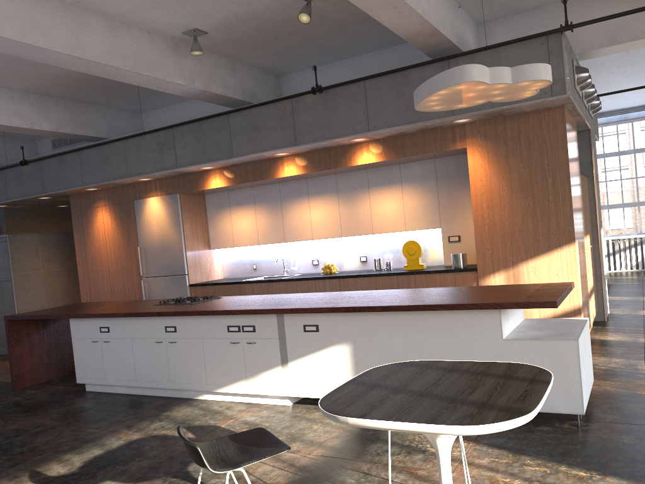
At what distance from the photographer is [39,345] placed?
24.3 ft

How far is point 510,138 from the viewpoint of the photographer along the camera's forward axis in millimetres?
6171

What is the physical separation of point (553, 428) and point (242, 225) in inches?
229

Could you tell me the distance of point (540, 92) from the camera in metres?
5.54

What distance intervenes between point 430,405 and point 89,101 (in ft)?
27.3

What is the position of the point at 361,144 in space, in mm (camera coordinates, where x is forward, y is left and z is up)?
(7038, -188, 1390)

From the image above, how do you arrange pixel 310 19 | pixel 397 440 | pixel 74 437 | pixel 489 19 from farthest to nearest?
pixel 489 19 → pixel 310 19 → pixel 74 437 → pixel 397 440

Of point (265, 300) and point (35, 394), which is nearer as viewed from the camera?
point (265, 300)

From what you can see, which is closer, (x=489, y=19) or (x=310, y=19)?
(x=310, y=19)

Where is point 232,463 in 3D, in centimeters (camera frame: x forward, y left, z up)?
(226, 46, -85)

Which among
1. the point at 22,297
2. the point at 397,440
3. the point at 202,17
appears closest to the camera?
the point at 397,440

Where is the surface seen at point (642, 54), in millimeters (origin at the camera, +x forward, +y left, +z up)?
(8868, -4712, 3173)

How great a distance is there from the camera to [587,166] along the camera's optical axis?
7868mm

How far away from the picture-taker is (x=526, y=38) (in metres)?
5.46

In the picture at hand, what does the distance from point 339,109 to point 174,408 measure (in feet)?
12.4

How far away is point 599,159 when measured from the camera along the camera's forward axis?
1416 centimetres

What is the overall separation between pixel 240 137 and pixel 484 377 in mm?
5751

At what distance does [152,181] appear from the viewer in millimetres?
8761

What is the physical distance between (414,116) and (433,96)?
60.0 inches

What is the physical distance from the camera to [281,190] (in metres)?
8.30

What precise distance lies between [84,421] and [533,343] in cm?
426

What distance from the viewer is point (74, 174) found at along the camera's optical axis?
29.1 ft

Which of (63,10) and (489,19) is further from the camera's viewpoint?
(489,19)
